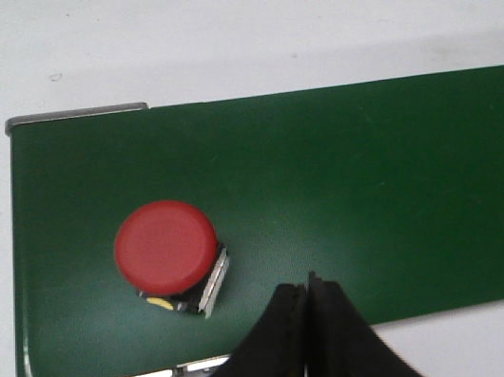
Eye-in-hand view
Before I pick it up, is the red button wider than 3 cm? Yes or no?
Yes.
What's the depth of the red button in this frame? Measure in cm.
The depth is 20.4 cm.
